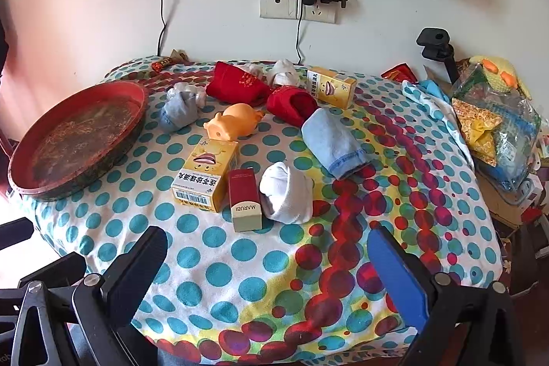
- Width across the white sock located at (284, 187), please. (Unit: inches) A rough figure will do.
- It's about 2 inches across.
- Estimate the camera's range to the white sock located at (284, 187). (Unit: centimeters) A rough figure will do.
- The camera is 22 centimeters from the white sock located at (284, 187).
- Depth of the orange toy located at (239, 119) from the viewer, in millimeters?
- I'd estimate 308 millimeters.
